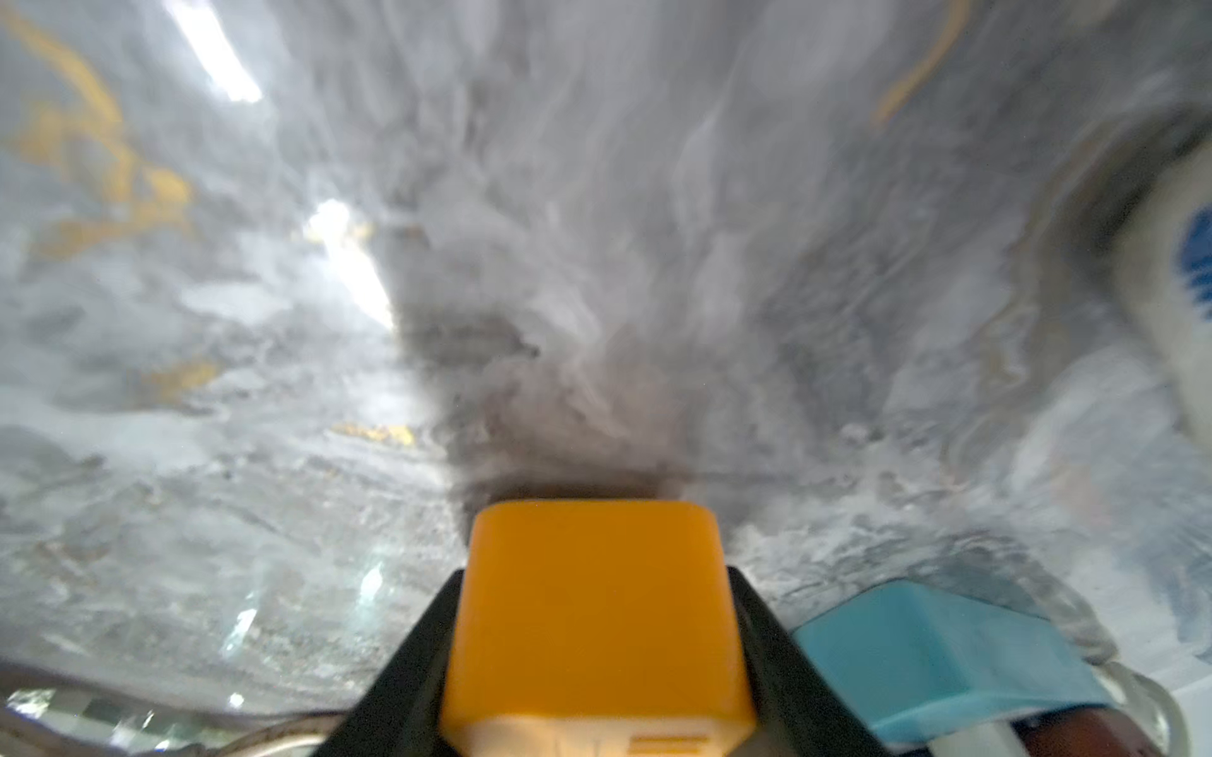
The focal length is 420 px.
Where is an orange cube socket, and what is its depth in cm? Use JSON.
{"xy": [600, 658], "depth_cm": 6.4}
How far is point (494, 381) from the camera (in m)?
0.068
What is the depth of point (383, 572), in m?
0.097
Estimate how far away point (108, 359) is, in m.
0.057
